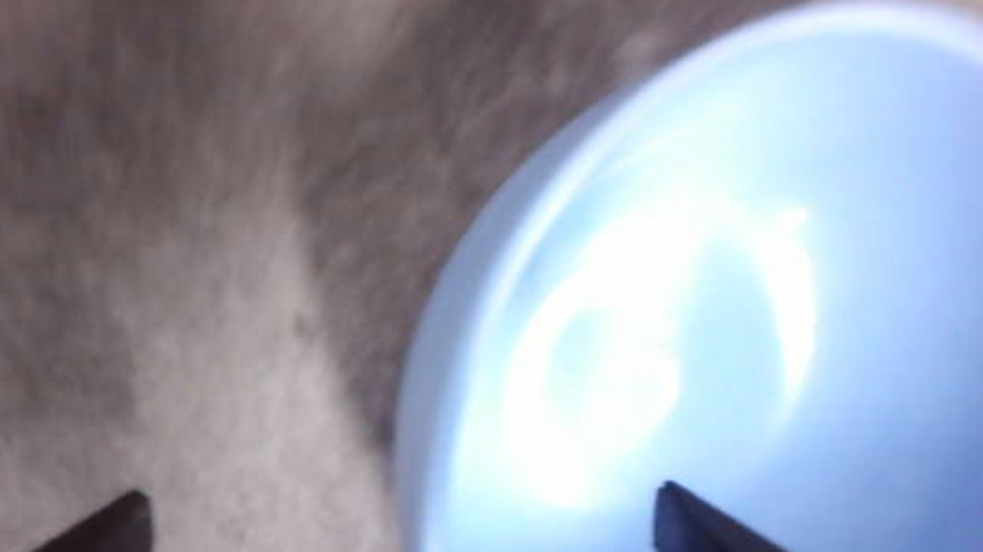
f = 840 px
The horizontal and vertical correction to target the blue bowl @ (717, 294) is 6.2 cm to the right and 1.5 cm up.
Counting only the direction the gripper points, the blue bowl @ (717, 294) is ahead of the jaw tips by 5.4 cm.
